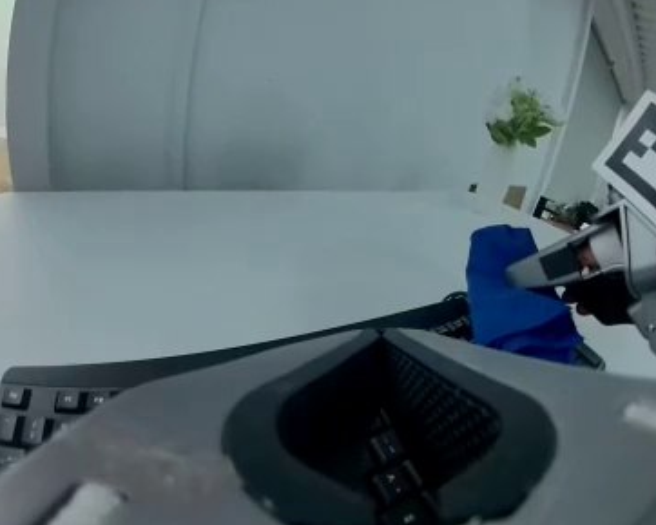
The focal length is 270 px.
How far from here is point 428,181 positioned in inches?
34.30

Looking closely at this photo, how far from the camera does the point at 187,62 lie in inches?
16.60

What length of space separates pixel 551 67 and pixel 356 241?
4.843 feet

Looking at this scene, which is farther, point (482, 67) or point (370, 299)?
point (482, 67)

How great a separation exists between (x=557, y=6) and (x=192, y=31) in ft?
5.237

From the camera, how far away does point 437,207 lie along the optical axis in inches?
23.17

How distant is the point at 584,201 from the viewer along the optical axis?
2568mm

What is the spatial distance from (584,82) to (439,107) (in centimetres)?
205.1

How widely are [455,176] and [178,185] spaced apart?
2.983 ft

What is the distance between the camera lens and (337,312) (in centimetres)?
26.8

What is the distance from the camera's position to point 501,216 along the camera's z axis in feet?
1.927

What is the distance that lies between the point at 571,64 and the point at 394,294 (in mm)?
1854

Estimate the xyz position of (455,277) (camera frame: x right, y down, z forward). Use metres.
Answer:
(0.165, 0.026, 0.339)

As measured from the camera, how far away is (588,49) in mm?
1116

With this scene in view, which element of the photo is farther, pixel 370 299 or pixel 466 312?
pixel 370 299

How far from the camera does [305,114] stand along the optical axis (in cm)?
57.7

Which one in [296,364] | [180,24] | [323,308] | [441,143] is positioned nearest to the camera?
[296,364]

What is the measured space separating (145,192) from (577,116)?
2.797 m

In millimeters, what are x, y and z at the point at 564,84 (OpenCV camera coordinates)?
(1349, -955, 967)

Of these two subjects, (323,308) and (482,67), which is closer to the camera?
(323,308)

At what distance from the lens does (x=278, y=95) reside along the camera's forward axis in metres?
0.528

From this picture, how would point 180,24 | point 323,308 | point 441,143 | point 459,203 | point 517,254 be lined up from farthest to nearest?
point 441,143 → point 459,203 → point 180,24 → point 323,308 → point 517,254

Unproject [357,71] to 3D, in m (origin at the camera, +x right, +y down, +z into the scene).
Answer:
(0.062, -0.466, 0.556)
